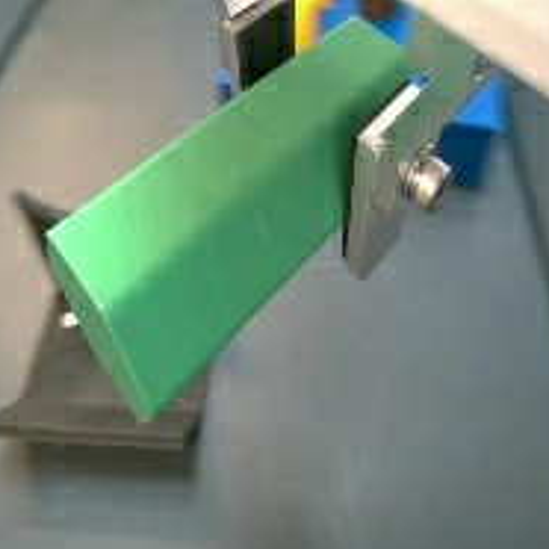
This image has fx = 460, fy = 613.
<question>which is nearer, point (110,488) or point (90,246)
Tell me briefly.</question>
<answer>Going with point (90,246).</answer>
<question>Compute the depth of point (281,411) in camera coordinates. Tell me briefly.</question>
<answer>11.8 inches, roughly.</answer>
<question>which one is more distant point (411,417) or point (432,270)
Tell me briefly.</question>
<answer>Farther: point (432,270)</answer>
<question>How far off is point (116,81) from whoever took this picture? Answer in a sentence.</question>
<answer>That's 18.8 inches.</answer>
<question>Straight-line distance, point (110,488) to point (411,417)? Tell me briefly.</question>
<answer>Just about 7.5 inches.</answer>
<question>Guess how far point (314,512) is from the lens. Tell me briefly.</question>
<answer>10.6 inches or so.</answer>
